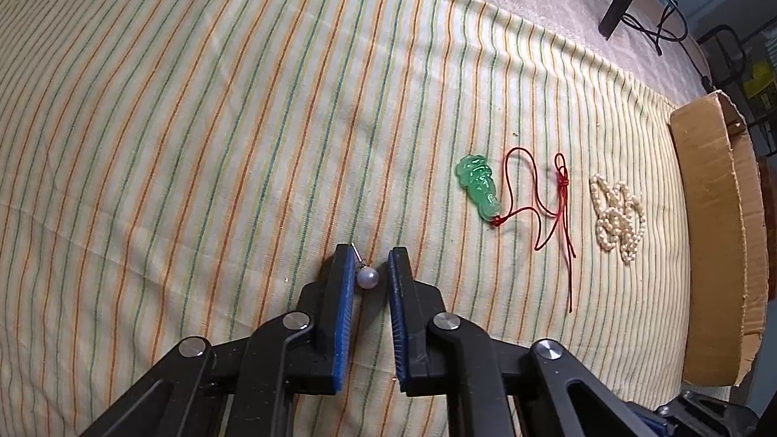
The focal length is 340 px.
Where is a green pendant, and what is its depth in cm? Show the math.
Position in the image: (474, 172)
Edge pixels: (465, 156), (496, 217)
Span in the image = √((496 − 465)² + (217 − 156)²) = 68 px
Physical span ≈ 3.1 cm
Depth = focal length × physical span ÷ span in the image = 340 × 3.1 ÷ 68 = 15.5 cm
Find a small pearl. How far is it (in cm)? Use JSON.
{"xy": [367, 275], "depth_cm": 11.9}
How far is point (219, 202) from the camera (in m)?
0.115
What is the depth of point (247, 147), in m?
0.123
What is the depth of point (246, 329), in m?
0.105
